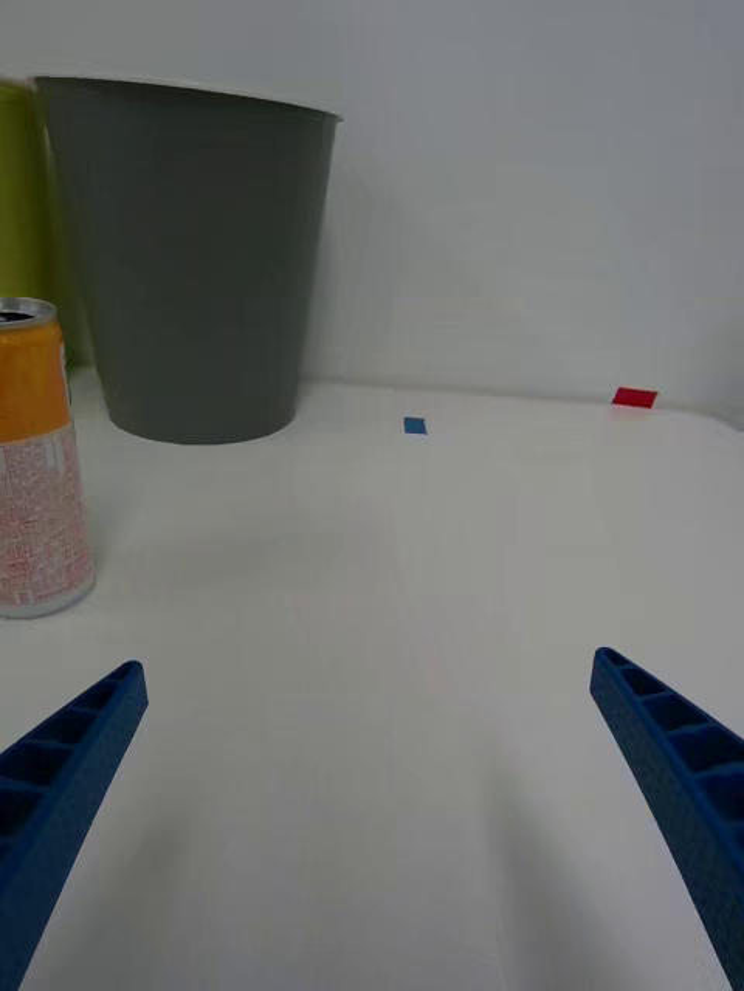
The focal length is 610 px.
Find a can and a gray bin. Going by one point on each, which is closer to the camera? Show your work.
Can: pixel (45, 552), depth ~ 26.1 cm
Gray bin: pixel (194, 253), depth ~ 38.7 cm
Depths: 26.1 < 38.7
Closer to the camera: can
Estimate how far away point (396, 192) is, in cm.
54.1
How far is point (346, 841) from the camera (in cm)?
19.6
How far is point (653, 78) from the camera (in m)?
0.501
